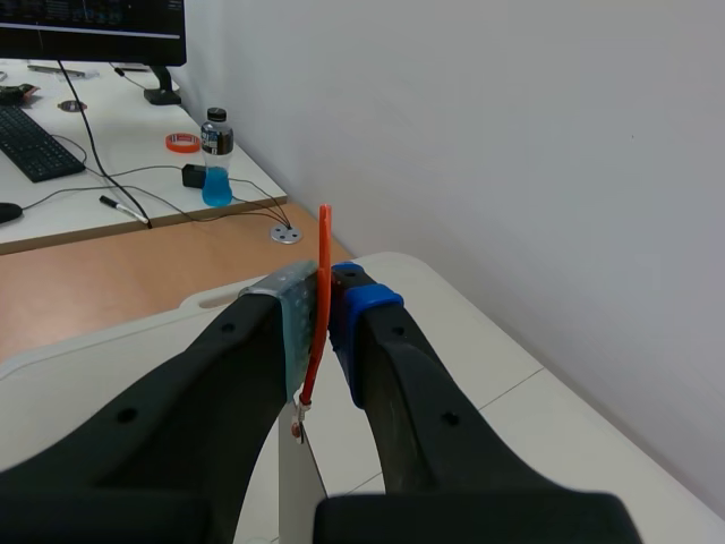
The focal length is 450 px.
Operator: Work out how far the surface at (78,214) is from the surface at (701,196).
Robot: Just about 41.5 inches.
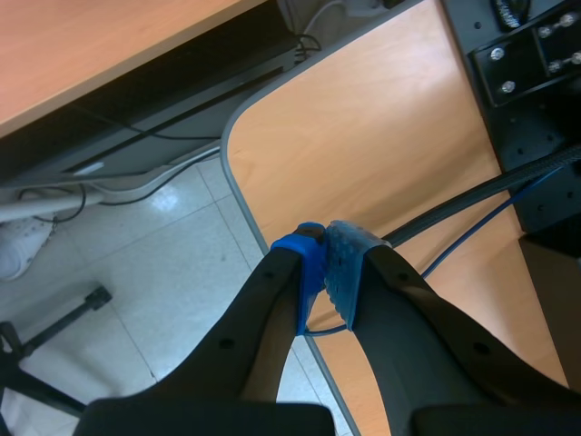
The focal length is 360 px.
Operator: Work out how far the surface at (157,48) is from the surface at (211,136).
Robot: Just about 19.2 inches.
